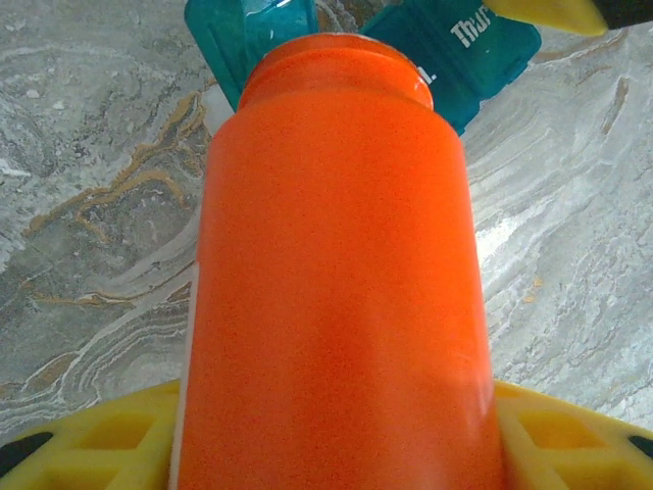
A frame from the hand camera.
Query: When you look at this photo, can you tell me which of the two, the surface at (441, 264) or the surface at (153, 20), is positioned farther away from the camera that took it?
Result: The surface at (153, 20)
Query: Along the viewing direction, how far away is the surface at (423, 397) (m)?
Result: About 0.055 m
Query: please estimate depth for the surface at (141, 349)
Report lengths in m.
Result: About 0.122 m
Query: Camera-to-surface at (152, 35) range (m)?
Result: About 0.116 m
